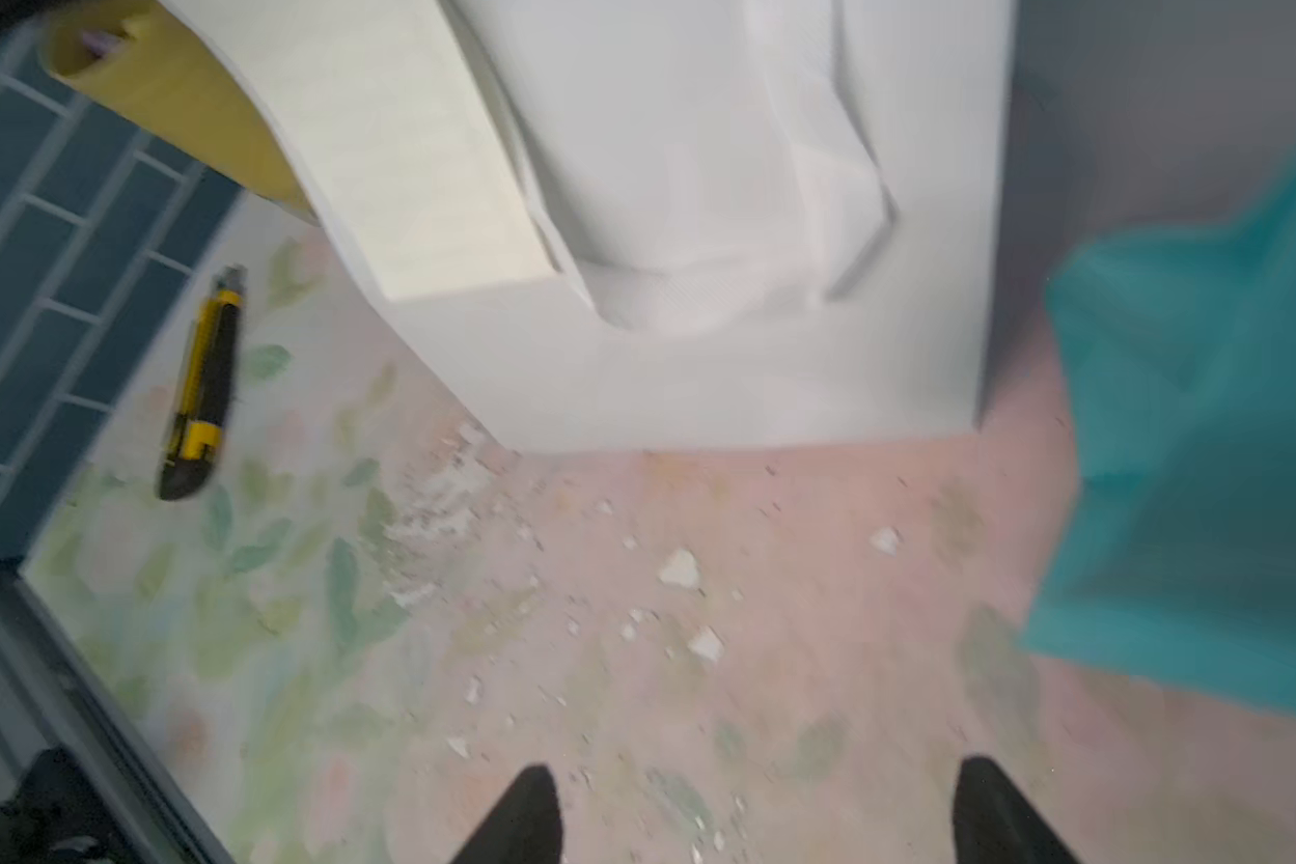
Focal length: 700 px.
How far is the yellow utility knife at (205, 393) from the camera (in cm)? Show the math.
Real size ~ 16.3 cm
Endpoints: (183, 498), (232, 267)
Size in the image = sqrt((232 - 183)**2 + (498 - 267)**2) = 236 px
Distance from the camera = focal length * real size / size in the image = 700 * 16.3 / 236 = 48.3 cm
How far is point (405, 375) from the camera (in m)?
0.44
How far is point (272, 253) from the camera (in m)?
0.52
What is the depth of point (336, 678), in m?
0.39
